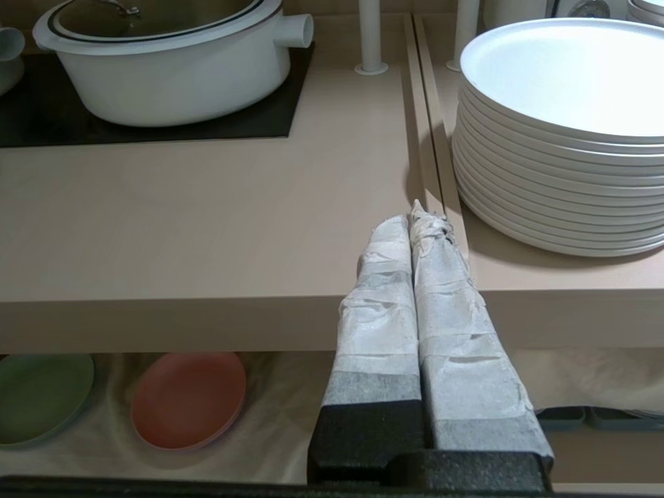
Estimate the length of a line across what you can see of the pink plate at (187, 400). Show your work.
True size ≈ 18.9 cm
Edges: (132, 402), (242, 400)
Apparent size = √((242 − 132)² + (402 − 400)²) = 110 px
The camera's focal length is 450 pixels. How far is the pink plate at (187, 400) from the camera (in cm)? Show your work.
Distance from the camera = focal length × true size / apparent size = 450 × 18.9 / 110 = 77.3 cm
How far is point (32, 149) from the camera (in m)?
0.576
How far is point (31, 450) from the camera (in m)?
0.718
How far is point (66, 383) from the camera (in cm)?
78.8
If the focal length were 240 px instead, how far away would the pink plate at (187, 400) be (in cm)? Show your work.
Distance from the camera = focal length × true size / apparent size = 240 × 18.9 / 110 = 41.2 cm
